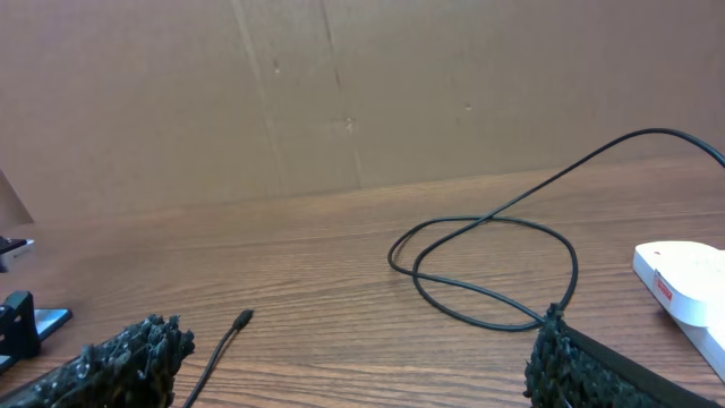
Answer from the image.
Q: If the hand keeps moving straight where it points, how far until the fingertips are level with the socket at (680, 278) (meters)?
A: 0.148m
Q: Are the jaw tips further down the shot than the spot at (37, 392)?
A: No
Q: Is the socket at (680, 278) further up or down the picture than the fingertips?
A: Up
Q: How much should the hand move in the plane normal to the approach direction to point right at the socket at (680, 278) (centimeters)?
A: Right: 23.3cm, down: 8.9cm
